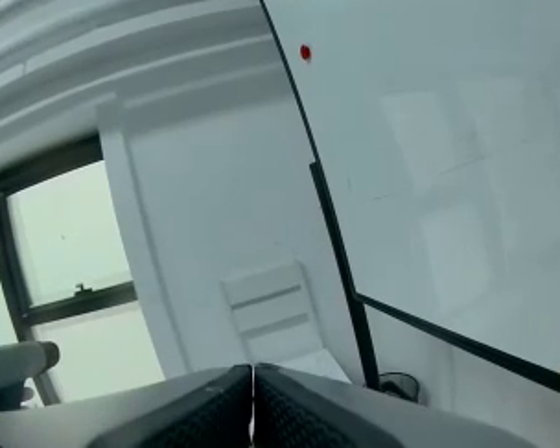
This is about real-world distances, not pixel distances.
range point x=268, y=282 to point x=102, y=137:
100.7 cm.
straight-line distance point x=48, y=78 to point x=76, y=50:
24.8 cm.
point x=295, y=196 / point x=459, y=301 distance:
95.9 cm.
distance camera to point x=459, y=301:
31.5 cm.
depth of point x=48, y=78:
102.3 cm.
